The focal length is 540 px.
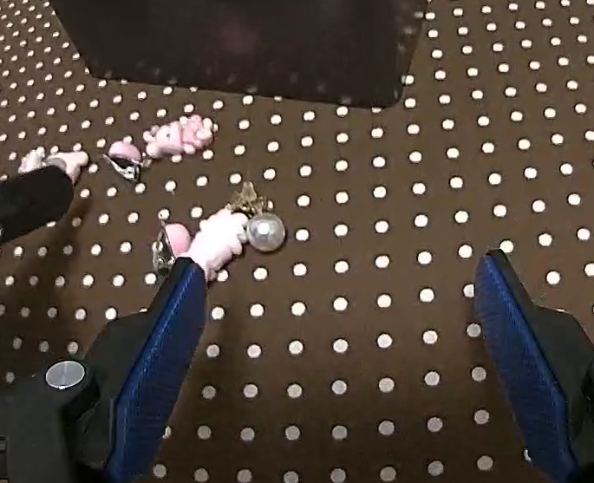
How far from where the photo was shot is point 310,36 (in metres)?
0.16

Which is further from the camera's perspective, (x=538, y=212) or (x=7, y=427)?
(x=538, y=212)

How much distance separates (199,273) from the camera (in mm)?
121

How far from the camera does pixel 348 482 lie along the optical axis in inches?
4.95

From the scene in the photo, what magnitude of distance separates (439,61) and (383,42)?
0.04 metres

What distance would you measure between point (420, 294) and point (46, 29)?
0.797 feet

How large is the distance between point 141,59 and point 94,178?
0.05 meters

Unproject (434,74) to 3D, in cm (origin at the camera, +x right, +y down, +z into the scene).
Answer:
(5.0, -6.0, 18.4)

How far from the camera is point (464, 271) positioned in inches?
5.76

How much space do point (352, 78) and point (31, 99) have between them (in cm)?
15.7

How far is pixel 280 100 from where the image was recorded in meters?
0.19

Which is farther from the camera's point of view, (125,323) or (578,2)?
(578,2)

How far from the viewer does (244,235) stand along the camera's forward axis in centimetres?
16.1

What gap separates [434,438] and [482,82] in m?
0.12

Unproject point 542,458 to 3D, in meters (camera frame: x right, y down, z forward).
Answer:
(0.037, 0.036, 0.074)

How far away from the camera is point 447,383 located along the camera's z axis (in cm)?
13.2

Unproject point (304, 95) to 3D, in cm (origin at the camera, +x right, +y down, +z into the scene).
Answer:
(0.3, -5.2, 18.9)

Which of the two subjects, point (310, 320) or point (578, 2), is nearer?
point (310, 320)

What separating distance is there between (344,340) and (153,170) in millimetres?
94

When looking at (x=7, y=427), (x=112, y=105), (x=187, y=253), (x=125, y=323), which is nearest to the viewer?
(x=7, y=427)

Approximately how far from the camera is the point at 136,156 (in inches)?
7.30

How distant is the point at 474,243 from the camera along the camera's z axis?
150 mm

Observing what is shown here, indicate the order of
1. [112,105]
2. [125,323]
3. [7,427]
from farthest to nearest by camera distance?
[112,105]
[125,323]
[7,427]
